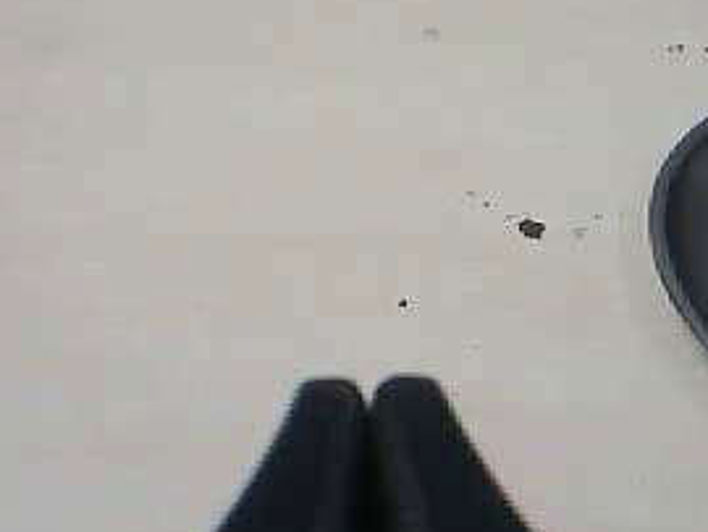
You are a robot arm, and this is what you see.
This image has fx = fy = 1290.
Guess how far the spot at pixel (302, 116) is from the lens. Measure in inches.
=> about 18.2in
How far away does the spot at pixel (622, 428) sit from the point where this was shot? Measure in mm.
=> about 349mm
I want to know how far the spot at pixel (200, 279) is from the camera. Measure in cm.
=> about 39.5cm
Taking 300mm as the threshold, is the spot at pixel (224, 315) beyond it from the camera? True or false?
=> true
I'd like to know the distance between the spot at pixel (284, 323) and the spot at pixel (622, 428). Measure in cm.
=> about 10.0cm
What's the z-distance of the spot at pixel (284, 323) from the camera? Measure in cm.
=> about 38.0cm
